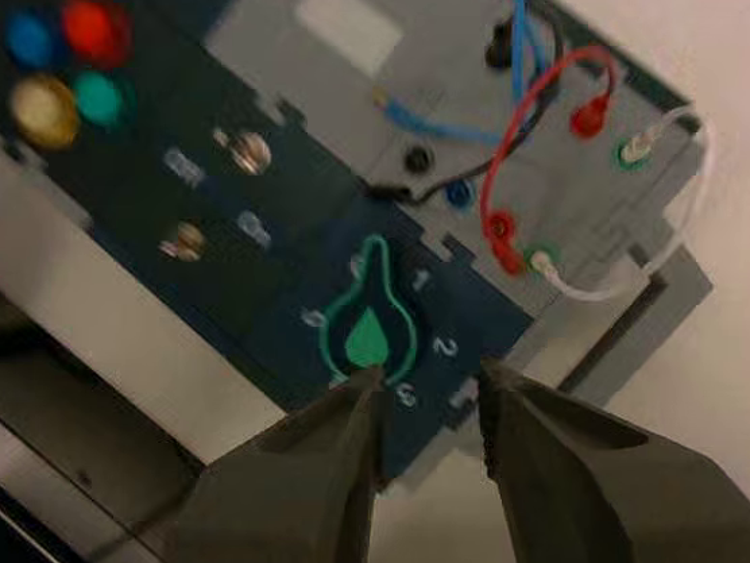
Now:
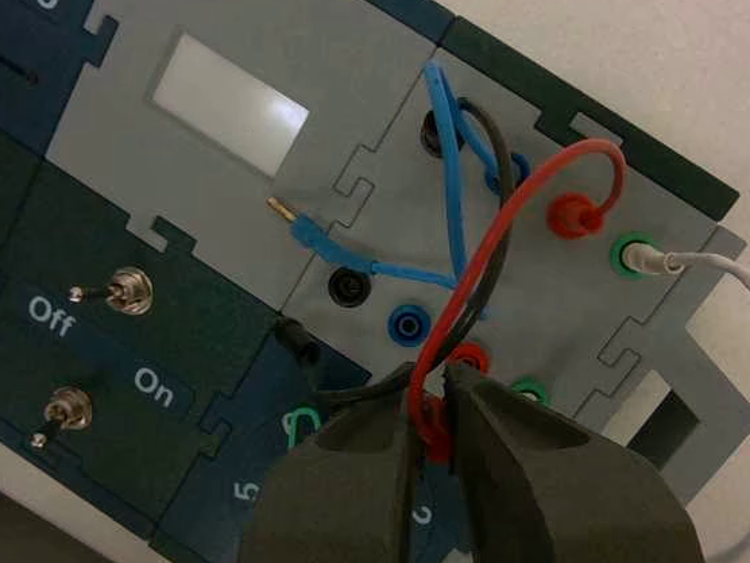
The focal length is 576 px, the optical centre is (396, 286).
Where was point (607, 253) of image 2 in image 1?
[610, 150]
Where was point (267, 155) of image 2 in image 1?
[370, 62]
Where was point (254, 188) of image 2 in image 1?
[357, 83]
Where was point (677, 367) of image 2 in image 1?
[654, 243]
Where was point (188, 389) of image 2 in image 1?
[282, 232]
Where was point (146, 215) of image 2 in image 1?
[274, 97]
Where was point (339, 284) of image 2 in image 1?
[411, 159]
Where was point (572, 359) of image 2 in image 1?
[577, 230]
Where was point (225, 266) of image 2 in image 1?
[327, 139]
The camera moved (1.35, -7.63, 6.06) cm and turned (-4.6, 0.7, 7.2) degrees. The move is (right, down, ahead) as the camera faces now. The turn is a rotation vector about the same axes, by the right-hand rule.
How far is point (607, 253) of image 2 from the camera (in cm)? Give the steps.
In image 1: (610, 150)
Lens distortion: small
Without the rotation = (610, 150) rotated by (4.6, -0.7, -7.2) degrees = (585, 75)
Shift in y = 75 − 253 = -178 px
Pixels from centre = 75 − 286 = -211 px
Depth = (focal length × move down − pixels from centre × move ahead) ÷ shift = (576 × (-7.63) − (-211) × 6.06) ÷ (-178) = (-4394.88 − (-1278.66)) ÷ (-178) = -3116.22 ÷ (-178) = 17.5 cm
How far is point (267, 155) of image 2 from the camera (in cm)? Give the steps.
In image 1: (370, 62)
Lens distortion: small
Without the rotation = (370, 62) rotated by (4.6, -0.7, -7.2) degrees = (330, 13)
Shift in y = 13 − 155 = -142 px
Pixels from centre = 13 − 286 = -273 px
Depth = (focal length × move down − pixels from centre × move ahead) ÷ shift = (576 × (-7.63) − (-273) × 6.06) ÷ (-142) = (-4394.88 − (-1654.38)) ÷ (-142) = -2740.5 ÷ (-142) = 19.3 cm
